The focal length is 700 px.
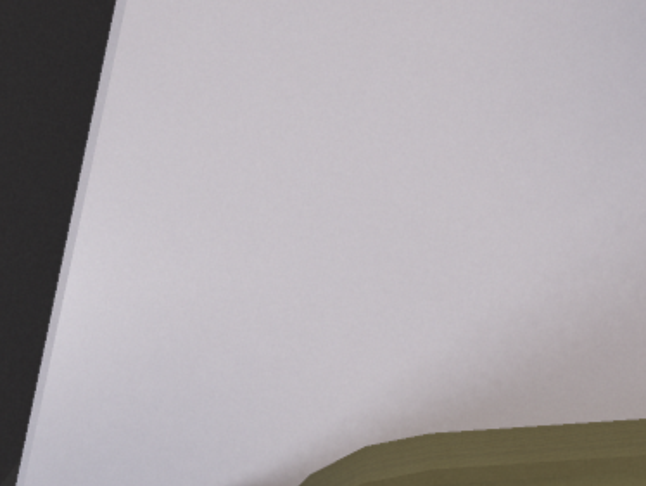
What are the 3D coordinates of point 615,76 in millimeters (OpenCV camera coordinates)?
(43, -24, 101)

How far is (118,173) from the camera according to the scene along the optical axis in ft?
0.373

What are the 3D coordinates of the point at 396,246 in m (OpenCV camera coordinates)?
(0.012, 0.001, 0.113)

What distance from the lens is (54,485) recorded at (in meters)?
0.135

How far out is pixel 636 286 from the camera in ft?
0.366

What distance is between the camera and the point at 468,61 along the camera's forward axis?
0.103m

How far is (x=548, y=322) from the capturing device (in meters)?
0.115

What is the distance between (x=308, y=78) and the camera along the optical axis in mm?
106

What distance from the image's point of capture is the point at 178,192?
114 mm

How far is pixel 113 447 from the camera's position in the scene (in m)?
0.131

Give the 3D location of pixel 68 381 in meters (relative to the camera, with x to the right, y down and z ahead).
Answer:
(-0.044, 0.024, 0.127)

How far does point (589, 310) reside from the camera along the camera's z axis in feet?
0.374

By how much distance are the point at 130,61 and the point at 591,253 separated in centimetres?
7.6
